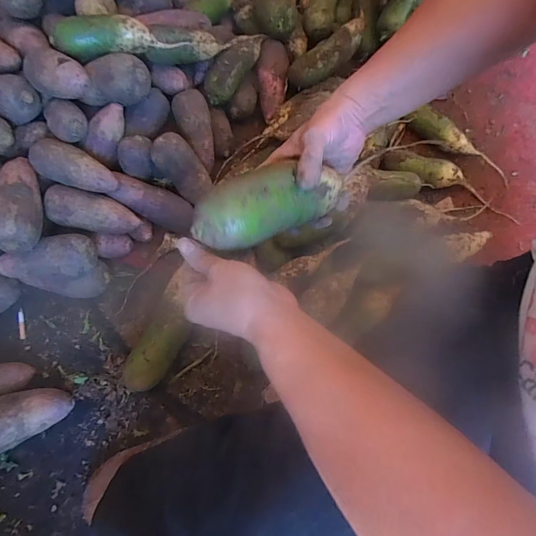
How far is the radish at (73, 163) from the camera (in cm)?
62.3
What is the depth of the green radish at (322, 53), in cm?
76.1
